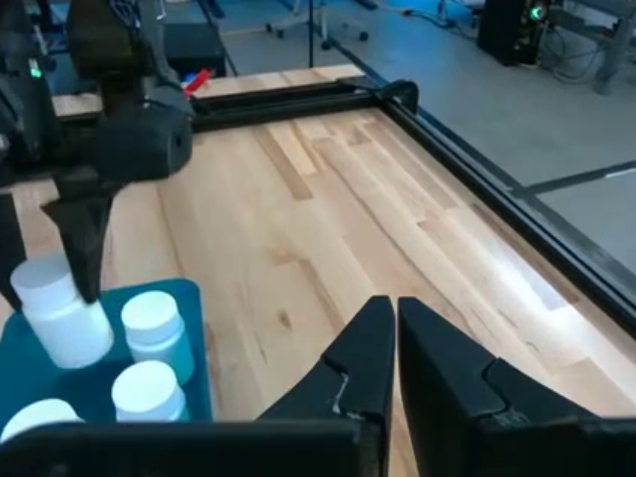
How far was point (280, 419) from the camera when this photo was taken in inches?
2.30

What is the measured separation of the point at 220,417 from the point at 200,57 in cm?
174.6

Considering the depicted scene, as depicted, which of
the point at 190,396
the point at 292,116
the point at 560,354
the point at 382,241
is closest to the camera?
the point at 190,396

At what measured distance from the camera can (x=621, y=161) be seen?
236.6cm

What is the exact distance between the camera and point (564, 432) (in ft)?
0.121

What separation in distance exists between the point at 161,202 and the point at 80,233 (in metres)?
0.280

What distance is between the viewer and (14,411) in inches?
13.39

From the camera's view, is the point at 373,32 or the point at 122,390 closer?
the point at 122,390

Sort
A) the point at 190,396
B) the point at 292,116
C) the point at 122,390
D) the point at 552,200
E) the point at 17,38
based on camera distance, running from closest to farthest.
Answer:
1. the point at 17,38
2. the point at 122,390
3. the point at 190,396
4. the point at 292,116
5. the point at 552,200

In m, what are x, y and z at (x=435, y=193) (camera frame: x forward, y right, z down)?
(0.585, 0.143, -0.055)

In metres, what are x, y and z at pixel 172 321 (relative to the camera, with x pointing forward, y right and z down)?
(0.339, -0.098, 0.056)

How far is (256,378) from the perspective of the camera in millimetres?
384

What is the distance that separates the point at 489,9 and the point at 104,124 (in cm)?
376.1

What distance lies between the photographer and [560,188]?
7.092 ft

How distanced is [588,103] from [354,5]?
2417 mm

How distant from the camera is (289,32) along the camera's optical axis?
3.808 meters

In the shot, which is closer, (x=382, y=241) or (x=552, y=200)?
(x=382, y=241)

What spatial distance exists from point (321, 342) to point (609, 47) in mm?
3369

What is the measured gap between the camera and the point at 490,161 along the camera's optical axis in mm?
2331

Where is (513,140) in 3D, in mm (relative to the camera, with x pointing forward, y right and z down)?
(2515, 1036, -518)

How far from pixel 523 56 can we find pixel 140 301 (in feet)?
11.913

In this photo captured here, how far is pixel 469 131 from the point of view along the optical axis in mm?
2581

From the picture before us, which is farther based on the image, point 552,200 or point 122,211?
point 552,200
